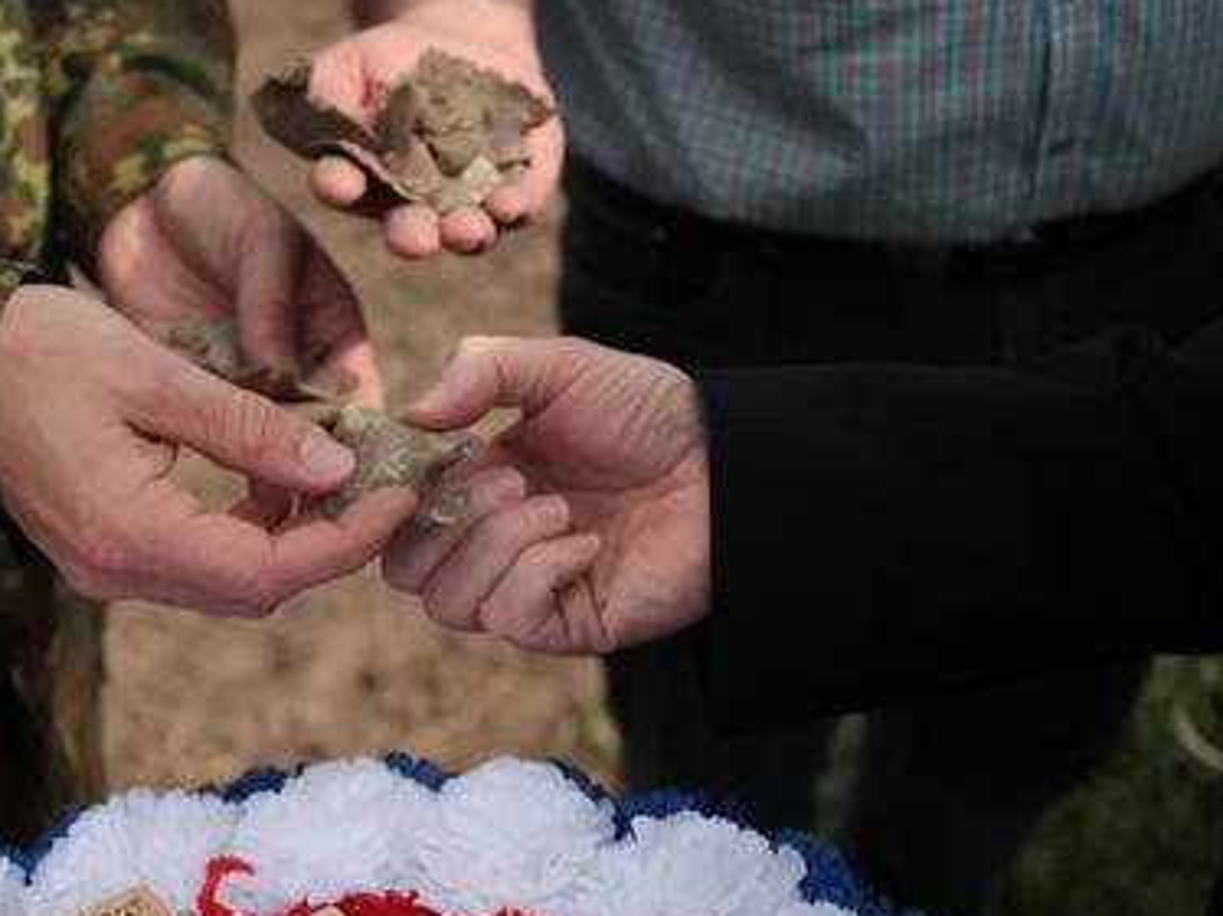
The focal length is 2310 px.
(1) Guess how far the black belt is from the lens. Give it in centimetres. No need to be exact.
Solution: 130 cm
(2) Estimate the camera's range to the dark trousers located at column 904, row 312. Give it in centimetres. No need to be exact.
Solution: 132 cm
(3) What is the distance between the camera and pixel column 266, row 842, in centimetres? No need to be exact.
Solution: 85 cm
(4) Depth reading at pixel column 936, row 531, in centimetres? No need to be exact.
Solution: 91 cm
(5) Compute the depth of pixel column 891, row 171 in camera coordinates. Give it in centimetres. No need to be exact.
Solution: 125 cm
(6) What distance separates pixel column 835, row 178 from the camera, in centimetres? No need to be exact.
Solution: 125 cm
